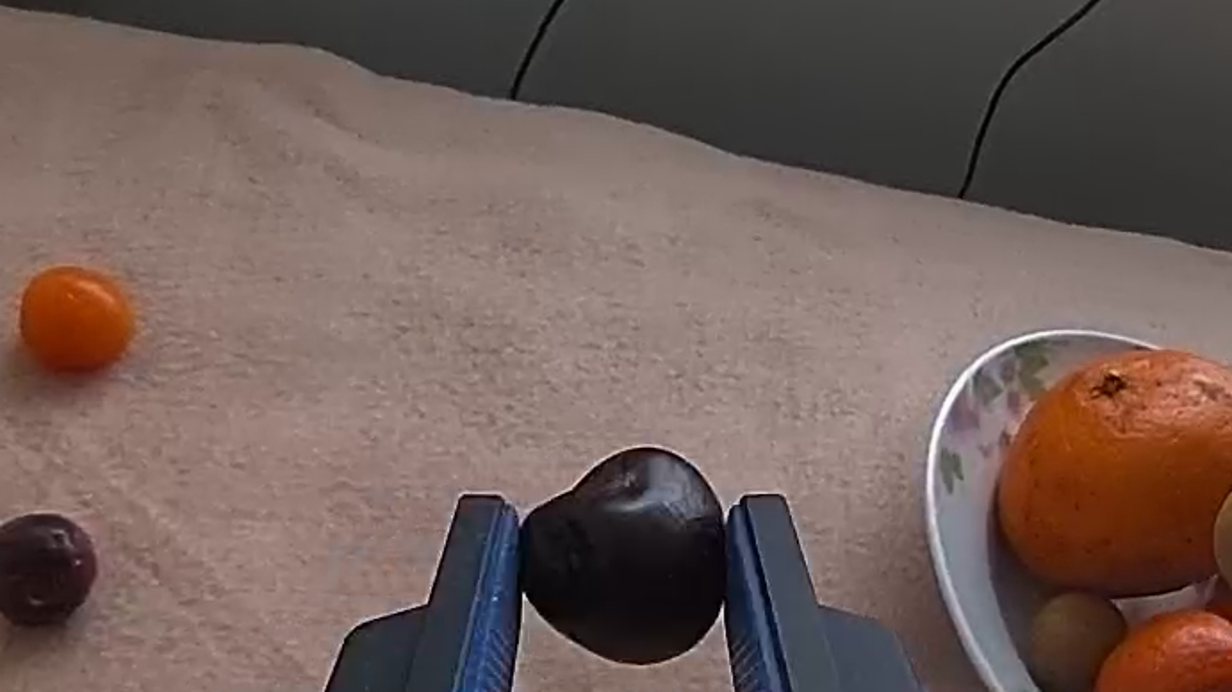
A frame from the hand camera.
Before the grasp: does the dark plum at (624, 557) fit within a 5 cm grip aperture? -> yes
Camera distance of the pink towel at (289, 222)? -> 29.9 cm
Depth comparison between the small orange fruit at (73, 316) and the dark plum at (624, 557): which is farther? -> the small orange fruit
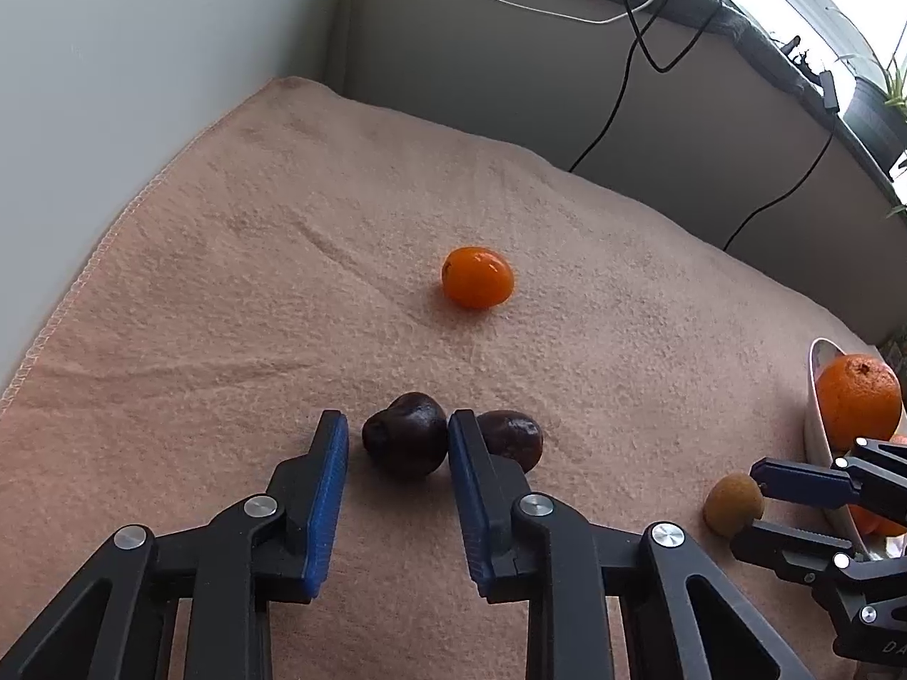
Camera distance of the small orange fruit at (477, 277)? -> 16.3 cm
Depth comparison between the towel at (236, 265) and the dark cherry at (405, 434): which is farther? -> the towel
